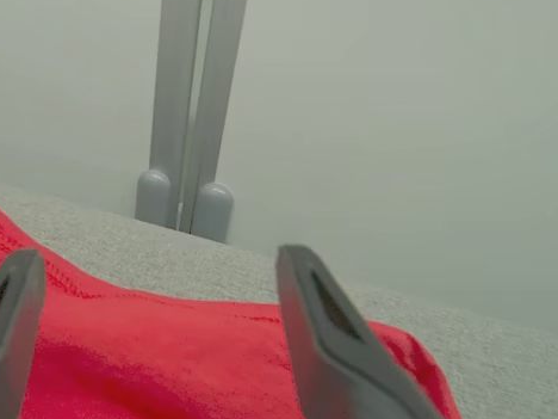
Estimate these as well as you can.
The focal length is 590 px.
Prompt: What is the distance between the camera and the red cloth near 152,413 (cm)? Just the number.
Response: 18.6

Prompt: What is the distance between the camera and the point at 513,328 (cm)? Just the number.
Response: 35.7

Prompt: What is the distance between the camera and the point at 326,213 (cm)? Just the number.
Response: 65.8

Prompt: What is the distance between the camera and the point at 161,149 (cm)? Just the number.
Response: 64.7

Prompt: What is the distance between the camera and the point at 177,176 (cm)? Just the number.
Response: 66.1

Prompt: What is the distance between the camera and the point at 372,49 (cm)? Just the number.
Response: 56.1

